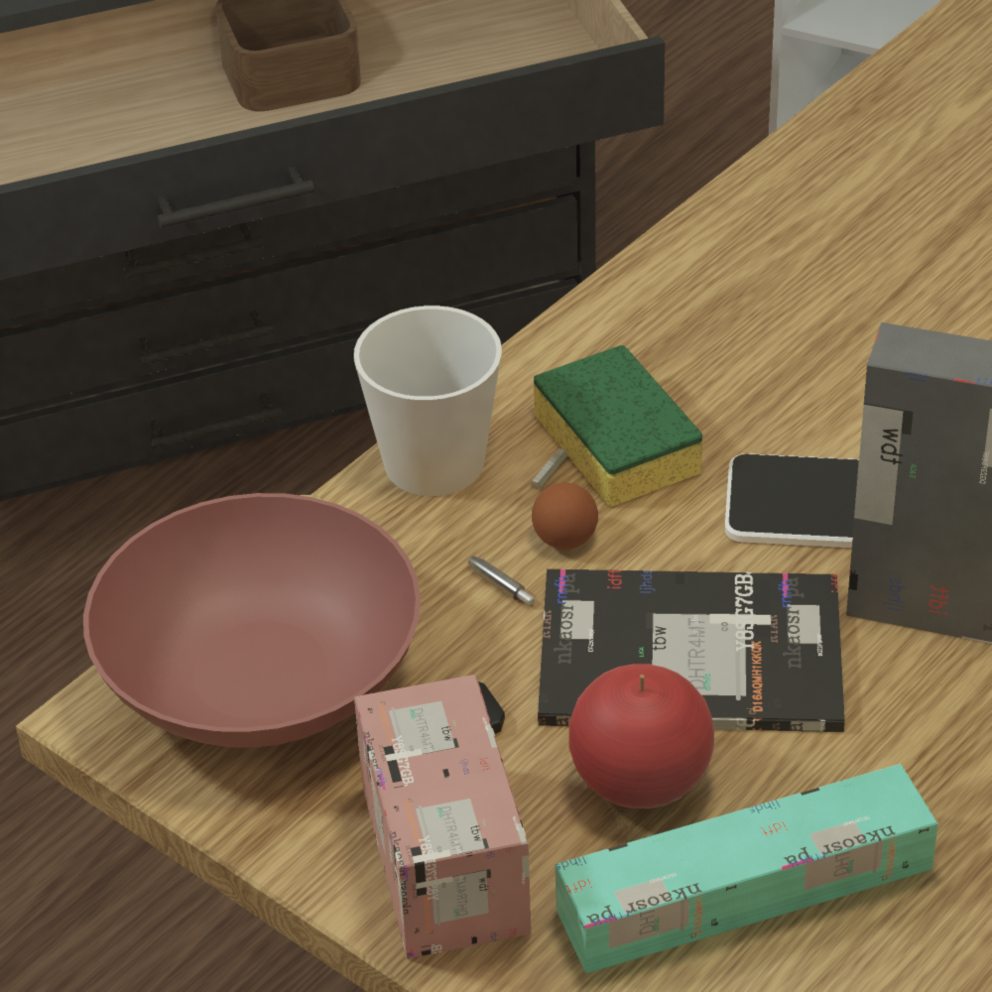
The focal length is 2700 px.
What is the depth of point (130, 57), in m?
2.541
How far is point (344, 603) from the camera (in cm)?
156.6
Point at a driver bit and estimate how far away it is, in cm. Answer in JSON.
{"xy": [549, 468], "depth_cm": 165.7}
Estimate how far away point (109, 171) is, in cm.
228.6
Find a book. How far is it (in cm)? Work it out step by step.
Position in the image: (702, 636)
Endpoints: (542, 647), (840, 653)
Apparent span = √((840 - 542)² + (653 - 647)²) = 298 px
Physical span ≈ 17.0 cm
Depth = focal length × physical span / apparent span = 2700 × 17.0 / 298 = 154.0 cm
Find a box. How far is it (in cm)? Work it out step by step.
Position in the image: (443, 816)
Endpoints: (412, 687), (478, 943)
Apparent span = √((478 - 412)² + (943 - 687)²) = 264 px
Physical span ≈ 13.9 cm
Depth = focal length × physical span / apparent span = 2700 × 13.9 / 264 = 142.2 cm
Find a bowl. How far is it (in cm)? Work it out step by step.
Position in the image: (252, 618)
Endpoints: (83, 620), (418, 620)
Apparent span = 418 - 83 = 335 px
Physical span ≈ 18.7 cm
Depth = focal length × physical span / apparent span = 2700 × 18.7 / 335 = 150.7 cm
